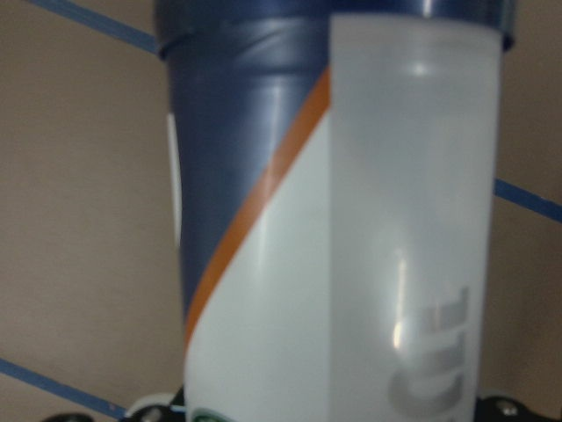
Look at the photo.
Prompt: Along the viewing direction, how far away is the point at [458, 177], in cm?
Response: approximately 12.4 cm

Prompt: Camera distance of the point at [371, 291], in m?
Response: approximately 0.104 m

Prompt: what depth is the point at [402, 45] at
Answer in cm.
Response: approximately 9.8 cm

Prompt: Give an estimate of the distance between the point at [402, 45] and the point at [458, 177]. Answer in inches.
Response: approximately 1.8 in

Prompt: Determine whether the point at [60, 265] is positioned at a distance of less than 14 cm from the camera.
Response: no

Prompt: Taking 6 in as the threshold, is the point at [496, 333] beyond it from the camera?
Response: yes

